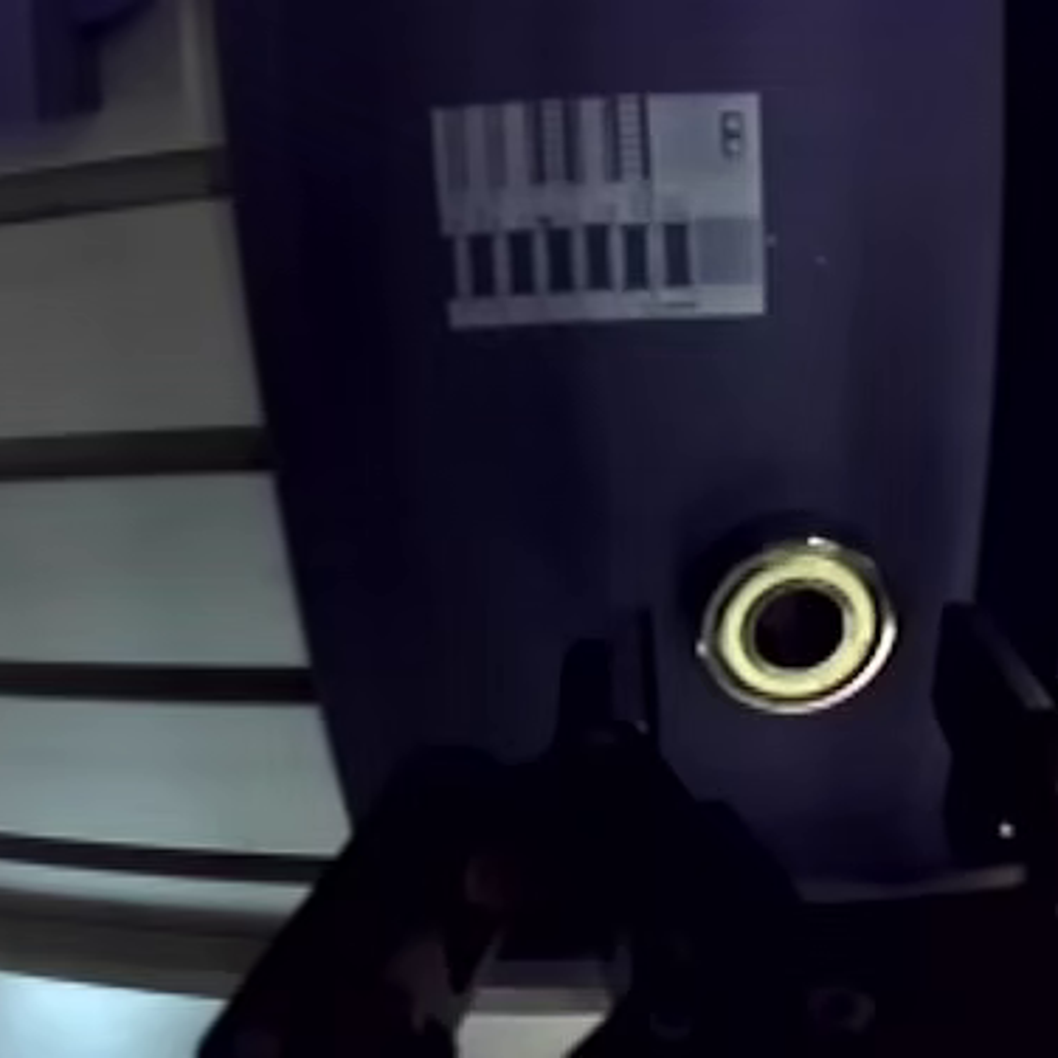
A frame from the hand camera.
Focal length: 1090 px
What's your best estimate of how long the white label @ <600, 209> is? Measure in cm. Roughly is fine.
Roughly 5 cm.
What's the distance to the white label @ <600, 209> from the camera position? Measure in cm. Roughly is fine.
Roughly 16 cm.
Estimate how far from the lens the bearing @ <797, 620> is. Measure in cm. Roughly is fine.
Roughly 19 cm.
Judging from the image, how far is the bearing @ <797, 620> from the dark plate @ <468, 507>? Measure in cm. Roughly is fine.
Roughly 6 cm.
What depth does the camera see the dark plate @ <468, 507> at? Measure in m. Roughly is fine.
Roughly 0.18 m.
